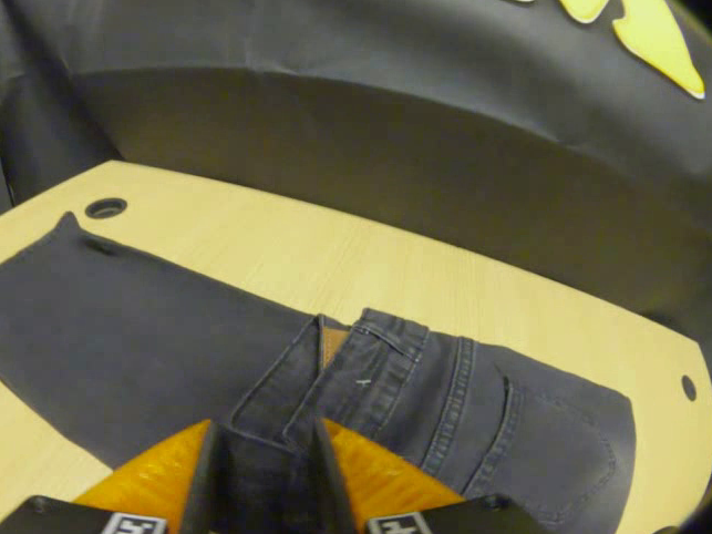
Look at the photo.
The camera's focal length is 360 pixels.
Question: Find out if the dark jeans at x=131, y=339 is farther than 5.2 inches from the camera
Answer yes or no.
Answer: yes

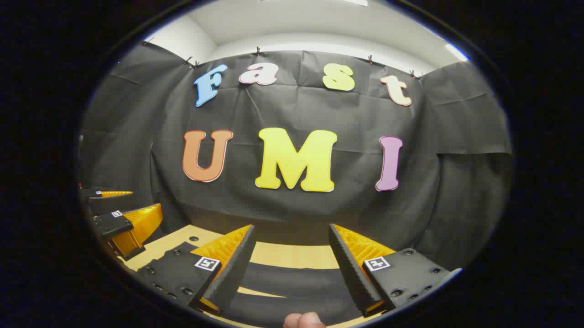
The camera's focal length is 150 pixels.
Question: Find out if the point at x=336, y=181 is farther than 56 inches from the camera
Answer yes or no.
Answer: no

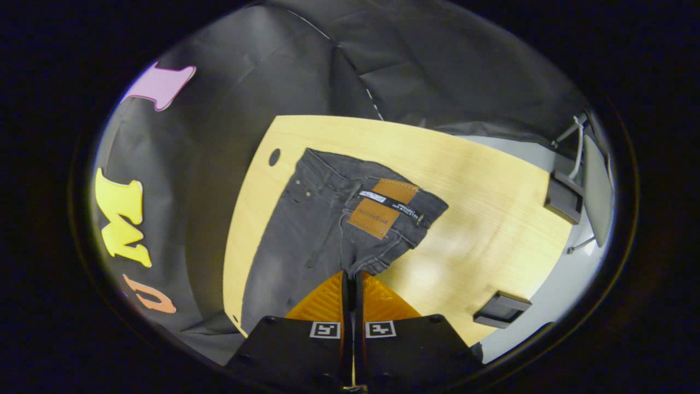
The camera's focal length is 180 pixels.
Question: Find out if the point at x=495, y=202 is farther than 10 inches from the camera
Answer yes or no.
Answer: no

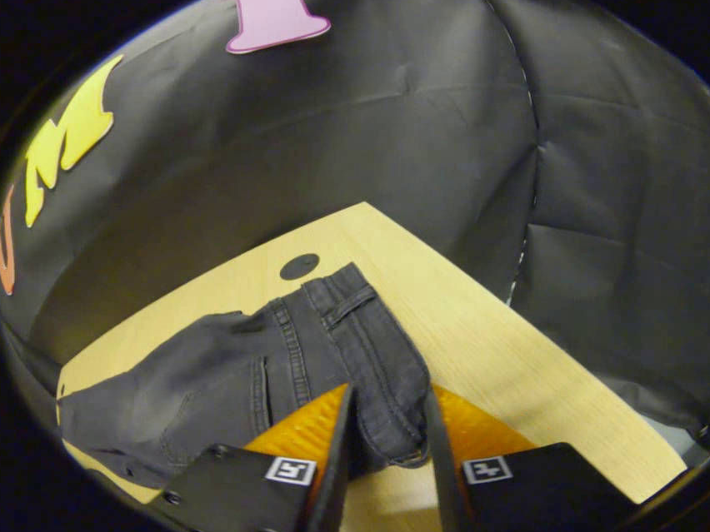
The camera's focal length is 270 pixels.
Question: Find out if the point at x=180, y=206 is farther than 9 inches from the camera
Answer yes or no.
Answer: yes

